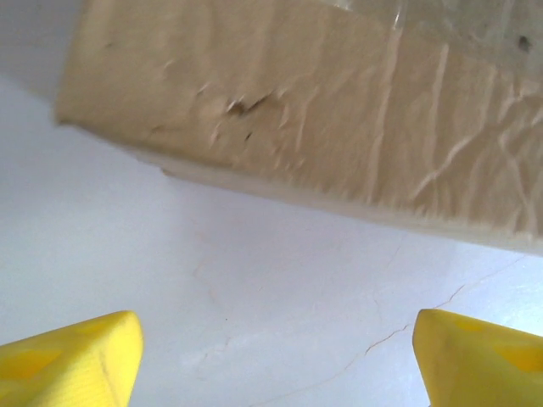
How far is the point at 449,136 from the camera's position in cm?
8.2

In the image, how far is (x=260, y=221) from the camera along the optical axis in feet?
0.782

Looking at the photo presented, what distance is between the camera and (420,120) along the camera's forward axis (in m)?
0.081

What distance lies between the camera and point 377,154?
80mm

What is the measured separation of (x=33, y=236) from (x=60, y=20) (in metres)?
0.142

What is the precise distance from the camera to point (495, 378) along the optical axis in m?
0.061

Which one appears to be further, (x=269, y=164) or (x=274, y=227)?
(x=274, y=227)

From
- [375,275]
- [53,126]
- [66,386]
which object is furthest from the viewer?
[375,275]

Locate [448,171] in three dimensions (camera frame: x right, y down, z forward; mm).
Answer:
(44, -8, 82)

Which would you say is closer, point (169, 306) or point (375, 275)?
point (169, 306)

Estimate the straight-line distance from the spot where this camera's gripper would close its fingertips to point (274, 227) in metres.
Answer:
0.148

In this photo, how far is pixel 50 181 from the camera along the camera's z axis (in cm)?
21.6

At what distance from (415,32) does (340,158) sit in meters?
0.036

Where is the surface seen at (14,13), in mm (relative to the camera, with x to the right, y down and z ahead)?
(-163, -120, 211)

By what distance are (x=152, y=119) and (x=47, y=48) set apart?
0.203m

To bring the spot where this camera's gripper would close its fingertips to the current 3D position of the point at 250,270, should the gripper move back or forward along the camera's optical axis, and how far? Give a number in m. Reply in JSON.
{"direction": "forward", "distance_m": 0.145}

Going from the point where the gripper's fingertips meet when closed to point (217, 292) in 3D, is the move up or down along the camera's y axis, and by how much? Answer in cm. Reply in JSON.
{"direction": "down", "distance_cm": 2.9}

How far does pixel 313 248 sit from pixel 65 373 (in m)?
0.195

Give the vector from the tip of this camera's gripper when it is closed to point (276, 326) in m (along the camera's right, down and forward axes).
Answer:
(0.001, 0.055, 0.149)

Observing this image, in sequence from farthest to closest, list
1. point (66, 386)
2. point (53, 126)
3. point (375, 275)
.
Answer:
point (375, 275), point (53, 126), point (66, 386)

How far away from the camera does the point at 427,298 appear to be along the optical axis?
261mm

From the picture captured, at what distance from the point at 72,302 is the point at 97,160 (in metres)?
0.096

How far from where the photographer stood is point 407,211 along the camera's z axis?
8.2 centimetres

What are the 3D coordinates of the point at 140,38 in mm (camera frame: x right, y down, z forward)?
(-28, -35, 71)

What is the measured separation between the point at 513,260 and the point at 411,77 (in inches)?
10.46

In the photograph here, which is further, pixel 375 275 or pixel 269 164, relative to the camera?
pixel 375 275

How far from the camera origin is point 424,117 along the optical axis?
0.081 meters
